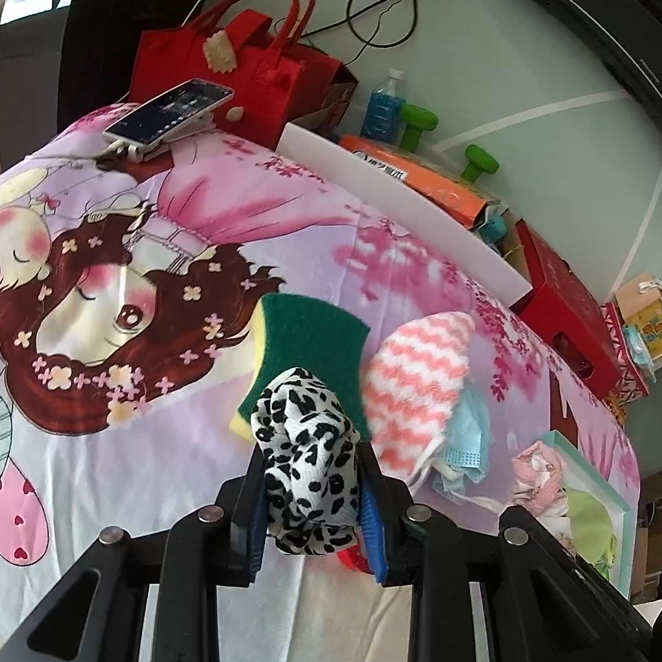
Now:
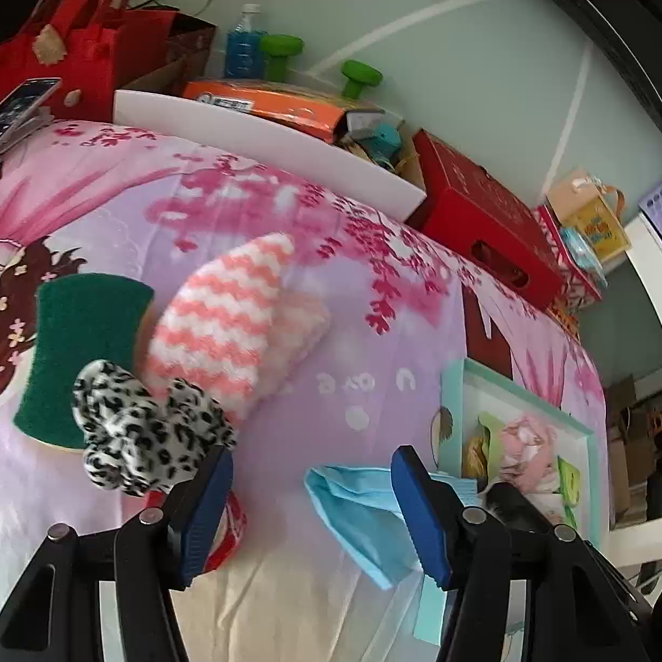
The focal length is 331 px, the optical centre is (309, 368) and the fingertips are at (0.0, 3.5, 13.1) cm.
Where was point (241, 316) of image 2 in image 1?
[442, 364]
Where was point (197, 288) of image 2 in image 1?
[407, 336]
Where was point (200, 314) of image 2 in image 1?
[410, 356]
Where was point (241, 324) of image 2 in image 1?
[442, 370]
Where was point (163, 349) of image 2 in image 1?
[380, 380]
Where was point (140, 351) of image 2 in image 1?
[361, 378]
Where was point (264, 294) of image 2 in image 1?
[455, 353]
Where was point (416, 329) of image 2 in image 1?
[519, 402]
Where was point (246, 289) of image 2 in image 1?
[447, 344]
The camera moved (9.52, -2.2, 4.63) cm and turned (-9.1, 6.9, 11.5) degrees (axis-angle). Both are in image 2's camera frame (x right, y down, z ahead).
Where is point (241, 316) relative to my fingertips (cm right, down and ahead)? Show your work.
Match in image 1: (442, 364)
Lens distortion: small
Without the rotation = (442, 364) rotated by (9.1, -6.9, -11.5) degrees = (391, 290)
Parallax in x = 391 - 241 = 150 px
Pixels from centre = 391 - 309 = 82 px
Depth = (focal length * move right - pixels from centre * move ahead) / parallax = (331 * 9.52 - 82 * 4.63) / 150 = (3151.12 - 379.66) / 150 = 2771.46 / 150 = 18.5 cm
Right of the camera = (x - centre x) * depth / focal length = (241 - 309) * 18.5 / 331 = -3.8 cm
Down from the camera = (y - centre y) * depth / focal length = (316 - 368) * 18.5 / 331 = -2.9 cm
Offset = (right, down, depth) - fingertips = (-3.8, -2.9, 18.5) - (0.0, 3.5, 13.1) = (-3.8, -6.4, 5.4) cm
Between the fingers? no
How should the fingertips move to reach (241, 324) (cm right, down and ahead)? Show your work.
Match in image 1: (442, 370)
Lens distortion: small
Without the rotation = (442, 370) rotated by (9.1, -6.9, -11.5) degrees = (392, 296)
Parallax in x = 392 - 241 = 151 px
Pixels from centre = 392 - 309 = 83 px
Depth = (focal length * move right - pixels from centre * move ahead) / parallax = (331 * 9.52 - 83 * 4.63) / 151 = (3151.12 - 384.29) / 151 = 2766.83 / 151 = 18.3 cm
Right of the camera: about -3.9 cm
Down from the camera: about -2.5 cm
Offset = (right, down, depth) - fingertips = (-3.9, -2.5, 18.3) - (0.0, 3.5, 13.1) = (-3.9, -6.0, 5.2) cm
Between the fingers? no
